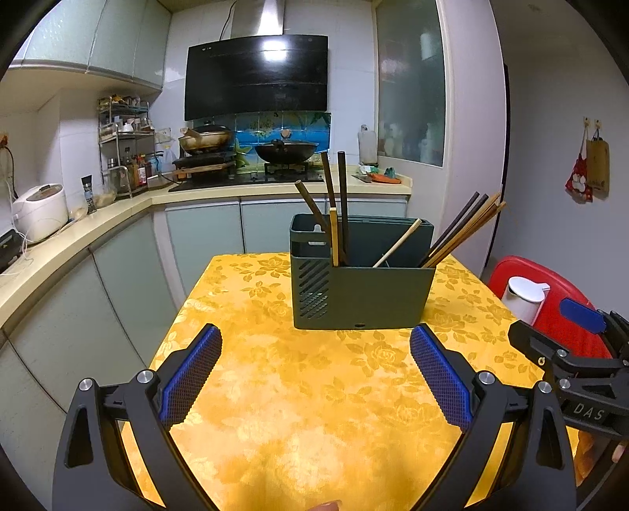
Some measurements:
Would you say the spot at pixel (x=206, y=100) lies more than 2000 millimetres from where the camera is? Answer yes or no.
No.
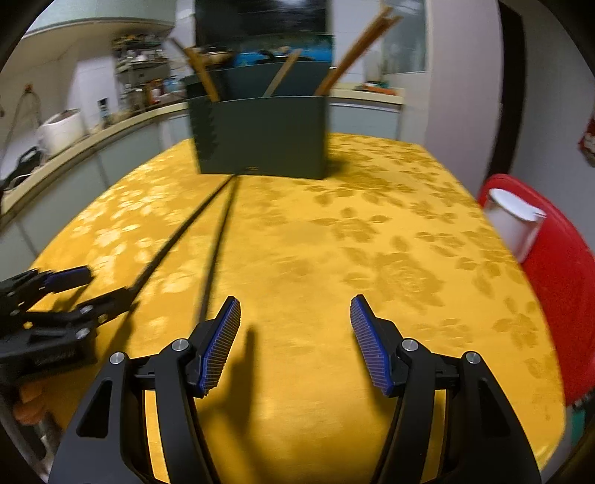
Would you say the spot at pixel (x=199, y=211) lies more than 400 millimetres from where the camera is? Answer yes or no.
No.
